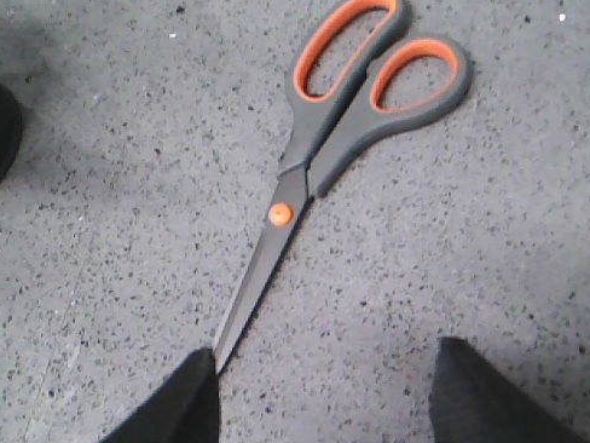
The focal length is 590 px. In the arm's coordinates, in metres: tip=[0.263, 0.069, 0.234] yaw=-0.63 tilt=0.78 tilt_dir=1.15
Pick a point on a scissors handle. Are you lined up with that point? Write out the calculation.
Scissors handle: pixel (368, 121)
Spot straight below the gripper: (395, 428)
Offset right in the picture ≈ -0.002 m
Offset up in the picture ≈ 0.128 m
Picture right, in the arm's axes = (cos(yaw), sin(yaw)) = (cos(-0.63), sin(-0.63)) = (0.808, -0.589)
Picture up, in the arm's axes = (-sin(yaw), cos(yaw)) = (0.589, 0.808)
Move = offset right * picture right + offset up * picture up = -0.002 * (0.808, -0.589) + 0.128 * (0.589, 0.808) = (0.074, 0.105) m
New position = tip + move = (0.263, 0.069) + (0.074, 0.105) = (0.337, 0.174) m
Distance to move = sqrt(0.074^2 + 0.105^2) = 0.128 m
Lined up (within 0.02 m)? 0.128 >= 0.02, so no
